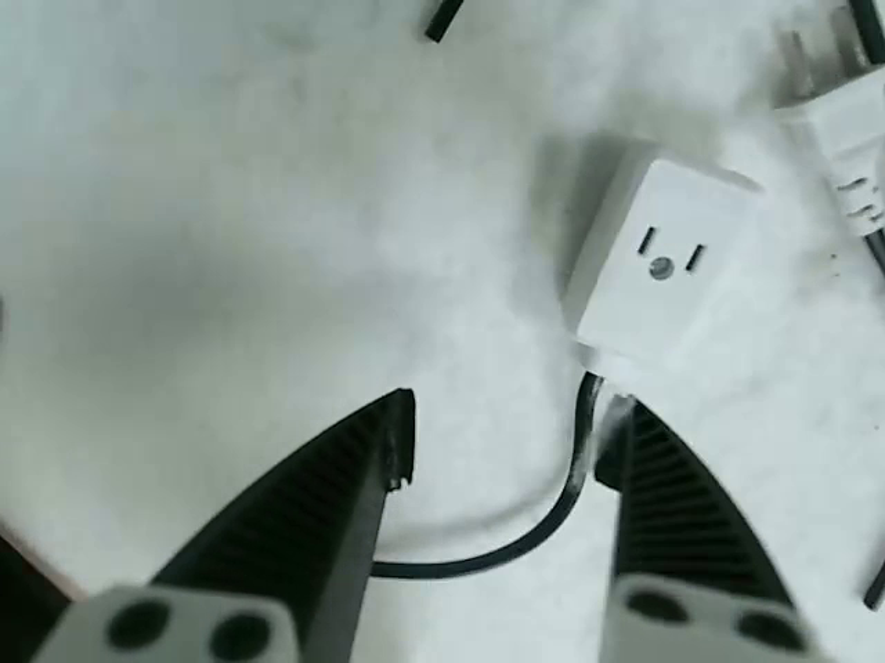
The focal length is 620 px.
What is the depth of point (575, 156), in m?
0.159
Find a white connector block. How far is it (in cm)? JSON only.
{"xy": [671, 221], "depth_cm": 14.6}
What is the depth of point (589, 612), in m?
0.199
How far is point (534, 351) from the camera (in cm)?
17.4
